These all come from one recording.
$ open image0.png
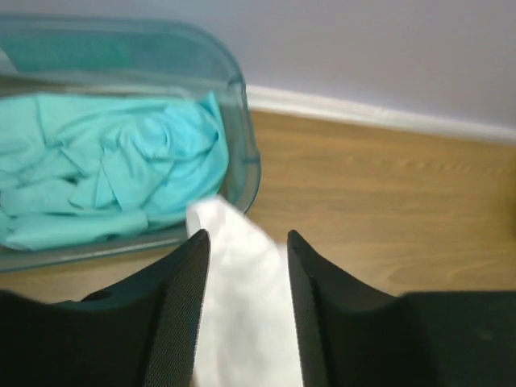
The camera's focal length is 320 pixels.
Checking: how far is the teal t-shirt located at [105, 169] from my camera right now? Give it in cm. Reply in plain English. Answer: The teal t-shirt located at [105, 169] appears at a camera distance of 33.6 centimetres.
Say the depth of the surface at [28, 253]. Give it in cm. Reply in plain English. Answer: From the lens, the surface at [28, 253] is about 26.2 centimetres away.
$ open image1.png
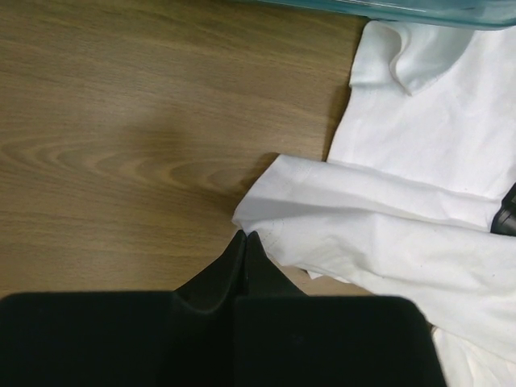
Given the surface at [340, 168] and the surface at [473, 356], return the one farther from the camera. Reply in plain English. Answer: Seen from the camera, of the surface at [340, 168] and the surface at [473, 356] the further one is the surface at [473, 356].
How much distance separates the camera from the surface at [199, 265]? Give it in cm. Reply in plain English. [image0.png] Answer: The surface at [199, 265] is at a depth of 12.8 centimetres.
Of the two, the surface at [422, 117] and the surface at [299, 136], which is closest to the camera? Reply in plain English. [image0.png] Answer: In the comparison between the surface at [422, 117] and the surface at [299, 136], the closer to the camera is the surface at [299, 136].
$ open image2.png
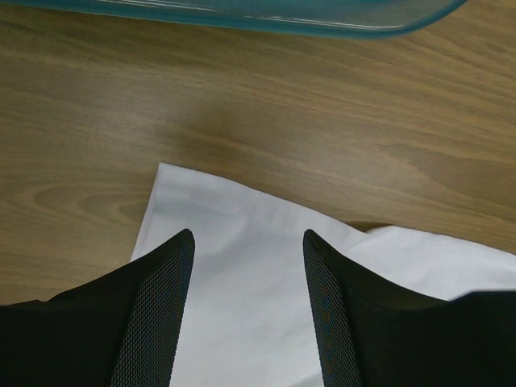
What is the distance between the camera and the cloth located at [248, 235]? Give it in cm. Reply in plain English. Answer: Relative to the camera, the cloth located at [248, 235] sits at a depth of 21.8 centimetres.
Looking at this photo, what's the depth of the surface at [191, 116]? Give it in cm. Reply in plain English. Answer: The camera sees the surface at [191, 116] at a depth of 20.0 centimetres.
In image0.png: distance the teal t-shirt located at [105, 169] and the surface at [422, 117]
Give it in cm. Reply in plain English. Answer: The direct distance between the teal t-shirt located at [105, 169] and the surface at [422, 117] works out to 48.7 centimetres.
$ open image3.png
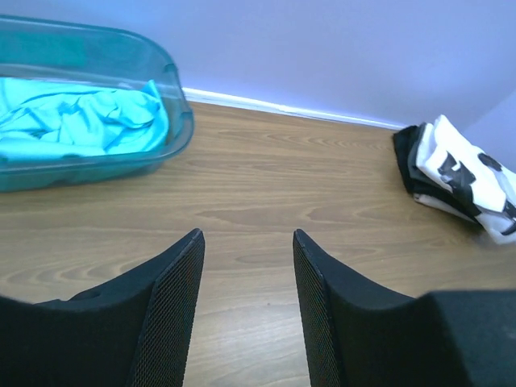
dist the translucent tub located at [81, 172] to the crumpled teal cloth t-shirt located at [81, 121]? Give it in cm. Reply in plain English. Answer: Between the translucent tub located at [81, 172] and the crumpled teal cloth t-shirt located at [81, 121], the distance is 8.5 centimetres.
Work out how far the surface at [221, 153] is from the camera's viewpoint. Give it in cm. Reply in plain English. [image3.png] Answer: The surface at [221, 153] has a depth from the camera of 54.2 centimetres.
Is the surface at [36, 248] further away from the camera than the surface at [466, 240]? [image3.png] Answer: no
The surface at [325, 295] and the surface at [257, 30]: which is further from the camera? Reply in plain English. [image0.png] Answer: Checking the surface at [325, 295] against the surface at [257, 30], the farther from the camera turns out to be the surface at [257, 30].
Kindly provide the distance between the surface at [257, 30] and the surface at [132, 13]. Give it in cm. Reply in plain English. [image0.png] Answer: The segment joining the surface at [257, 30] and the surface at [132, 13] has a length of 13.7 centimetres.
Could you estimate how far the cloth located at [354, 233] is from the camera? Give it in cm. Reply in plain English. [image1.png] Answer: The scene depth at the cloth located at [354, 233] is 25.8 centimetres.
